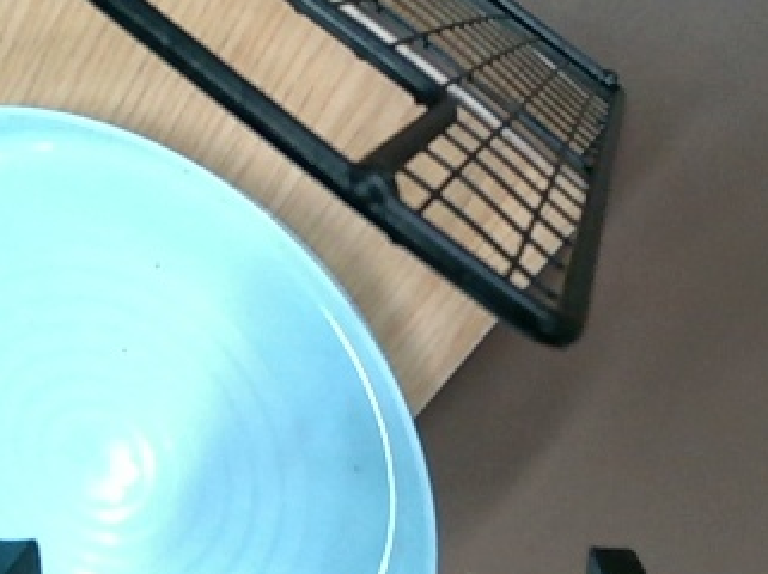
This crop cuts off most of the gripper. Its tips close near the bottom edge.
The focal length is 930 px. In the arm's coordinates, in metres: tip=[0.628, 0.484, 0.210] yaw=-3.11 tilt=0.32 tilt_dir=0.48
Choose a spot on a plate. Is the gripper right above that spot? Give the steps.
Plate: at (25, 324)
Where the gripper would land: (391, 452)
Error right in the image ≈ -0.095 m
Error up in the image ≈ 0.020 m
Image right, in the arm's axes = (cos(yaw), sin(yaw)) = (cos(-3.11), sin(-3.11)) = (-1.000, -0.032)
Image up, in the arm's axes = (-sin(yaw), cos(yaw)) = (0.032, -1.000)
Move = error right × image right + error up × image up = -0.095 × (-1.000, -0.032) + 0.020 × (0.032, -1.000) = (0.096, -0.017) m
Target = tip + move = (0.628, 0.484) + (0.096, -0.017) = (0.724, 0.467) m
Distance to move = √(0.096² + (-0.017)²) = 0.097 m
Lined up (within 0.02 m)? 0.097 ≥ 0.02, so no
